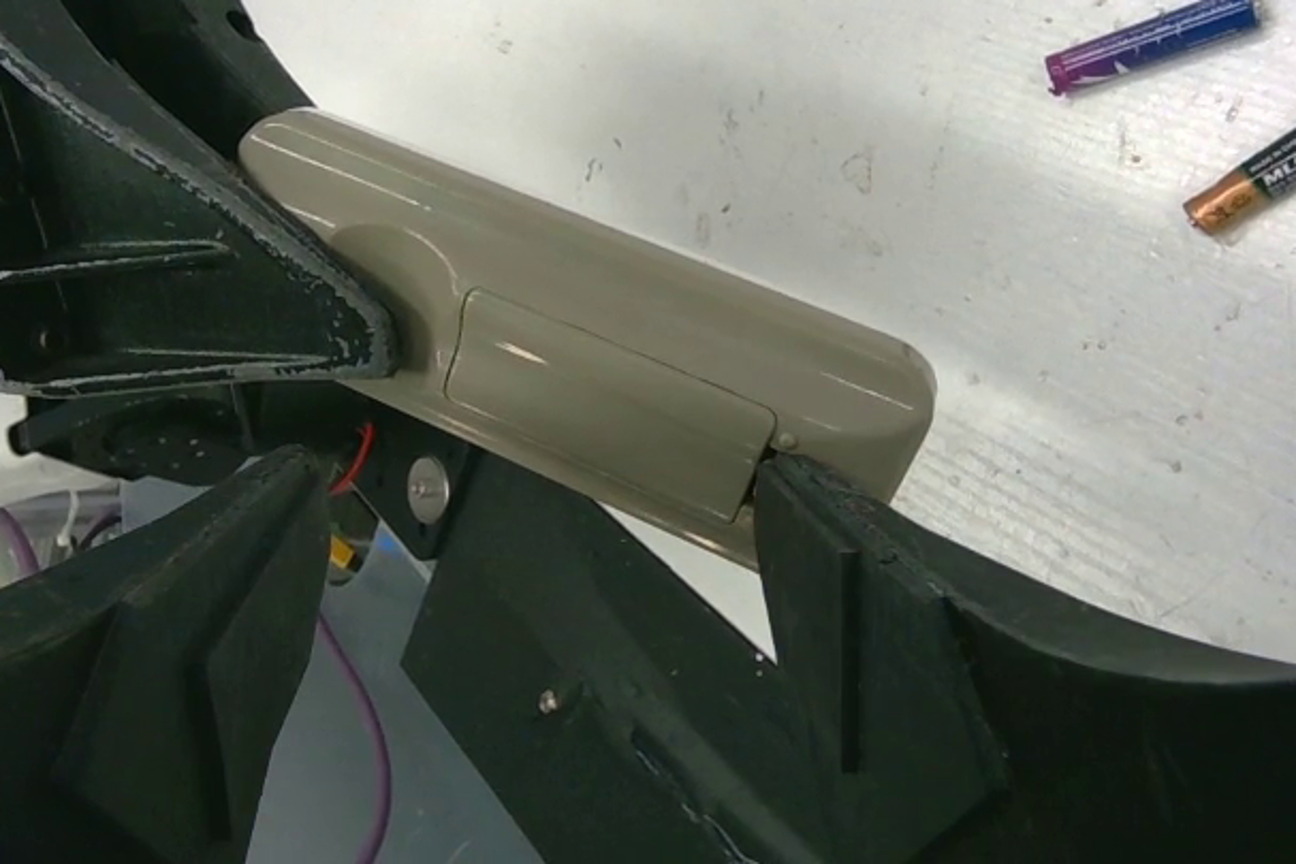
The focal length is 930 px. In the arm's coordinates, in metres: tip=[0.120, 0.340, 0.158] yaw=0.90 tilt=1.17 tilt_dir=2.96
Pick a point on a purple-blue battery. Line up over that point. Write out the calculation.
Purple-blue battery: at (1220, 18)
Going straight down, the gripper lands at: (598, 463)
Error right in the image: about 0.067 m
Error up in the image: about 0.098 m
Image right, in the arm's axes = (cos(yaw), sin(yaw)) = (cos(0.90), sin(0.90)) = (0.622, 0.783)
Image up, in the arm's axes = (-sin(yaw), cos(yaw)) = (-0.783, 0.622)
Move = error right * image right + error up * image up = 0.067 * (0.622, 0.783) + 0.098 * (-0.783, 0.622) = (-0.035, 0.113) m
Target = tip + move = (0.120, 0.340) + (-0.035, 0.113) = (0.085, 0.453) m
Distance to move = sqrt((-0.035)^2 + 0.113^2) = 0.118 m
Lined up already (within 0.02 m)? 0.118 >= 0.02, so no
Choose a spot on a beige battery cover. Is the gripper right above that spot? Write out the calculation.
Beige battery cover: at (605, 359)
Going straight down, the gripper lands at: (598, 463)
Error right in the image: about 0.006 m
Error up in the image: about 0.018 m
Image right, in the arm's axes = (cos(yaw), sin(yaw)) = (cos(0.90), sin(0.90)) = (0.622, 0.783)
Image up, in the arm's axes = (-sin(yaw), cos(yaw)) = (-0.783, 0.622)
Move = error right * image right + error up * image up = 0.006 * (0.622, 0.783) + 0.018 * (-0.783, 0.622) = (-0.010, 0.016) m
Target = tip + move = (0.120, 0.340) + (-0.010, 0.016) = (0.110, 0.356) m
Distance to move = sqrt((-0.010)^2 + 0.016^2) = 0.019 m
Lined up (within 0.02 m)? 0.019 < 0.02, so yes
